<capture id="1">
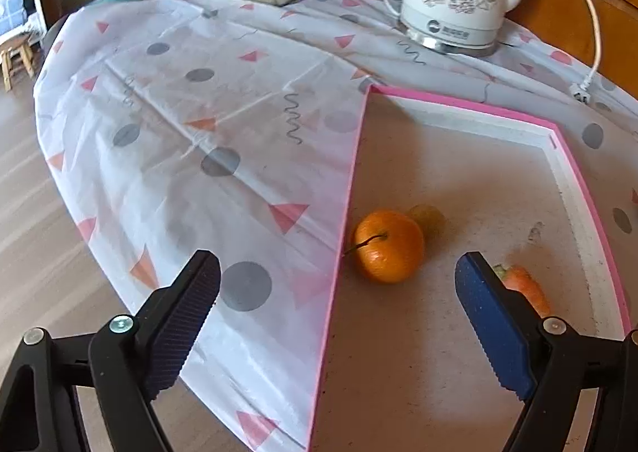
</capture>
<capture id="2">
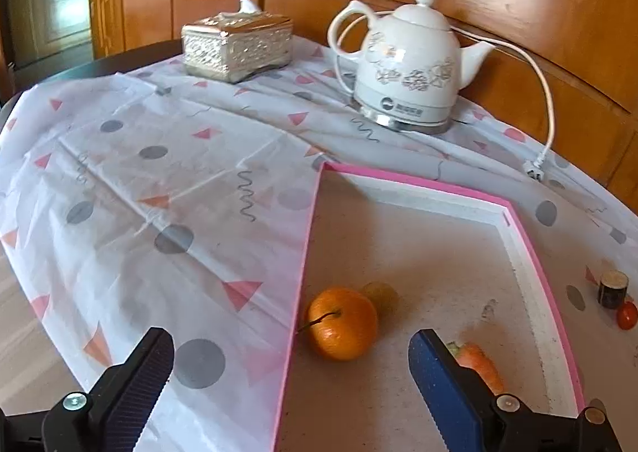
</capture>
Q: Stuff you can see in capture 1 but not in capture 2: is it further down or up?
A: Down
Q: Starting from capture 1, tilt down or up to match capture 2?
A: Up
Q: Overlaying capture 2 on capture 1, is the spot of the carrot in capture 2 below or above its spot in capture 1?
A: Below
